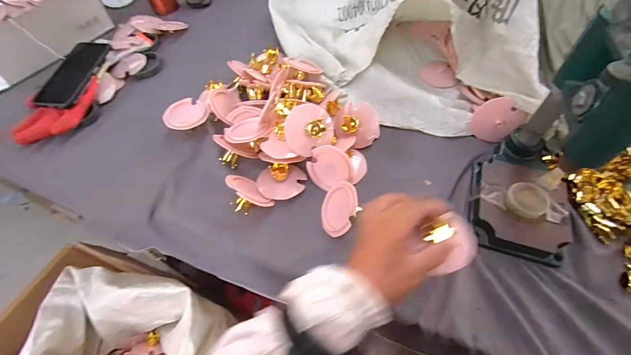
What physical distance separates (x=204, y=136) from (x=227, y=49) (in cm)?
29.8

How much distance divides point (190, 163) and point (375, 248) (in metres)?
0.35

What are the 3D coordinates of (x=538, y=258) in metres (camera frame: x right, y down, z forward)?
(0.294, 0.107, 0.392)

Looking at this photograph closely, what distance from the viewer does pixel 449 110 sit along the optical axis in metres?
0.52

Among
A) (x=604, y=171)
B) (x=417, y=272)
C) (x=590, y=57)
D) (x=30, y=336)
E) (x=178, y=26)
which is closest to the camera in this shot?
(x=417, y=272)

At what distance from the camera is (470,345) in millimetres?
347

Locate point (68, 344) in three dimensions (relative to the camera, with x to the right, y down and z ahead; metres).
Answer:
(-0.482, 0.326, 0.589)

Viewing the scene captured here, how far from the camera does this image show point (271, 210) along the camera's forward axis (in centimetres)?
44.7

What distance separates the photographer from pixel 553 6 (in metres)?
0.48

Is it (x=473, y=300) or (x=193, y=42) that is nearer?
(x=473, y=300)

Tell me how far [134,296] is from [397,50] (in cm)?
72.7

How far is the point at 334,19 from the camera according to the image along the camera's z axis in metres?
0.71

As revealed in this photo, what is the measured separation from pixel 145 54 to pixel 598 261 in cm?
87.1

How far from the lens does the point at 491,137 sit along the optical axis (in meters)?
0.49

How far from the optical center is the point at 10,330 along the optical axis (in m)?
0.70

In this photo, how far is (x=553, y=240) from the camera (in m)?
0.38

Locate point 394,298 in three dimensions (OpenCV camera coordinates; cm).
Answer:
(7.2, 11.0, 27.3)

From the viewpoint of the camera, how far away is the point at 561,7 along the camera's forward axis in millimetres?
480

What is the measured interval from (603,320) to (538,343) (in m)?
0.09

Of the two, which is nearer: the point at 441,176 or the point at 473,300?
the point at 473,300

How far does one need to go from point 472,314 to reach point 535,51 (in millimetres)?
399

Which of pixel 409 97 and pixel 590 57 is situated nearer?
pixel 590 57

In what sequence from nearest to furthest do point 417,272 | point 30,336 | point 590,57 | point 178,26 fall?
point 417,272
point 590,57
point 30,336
point 178,26
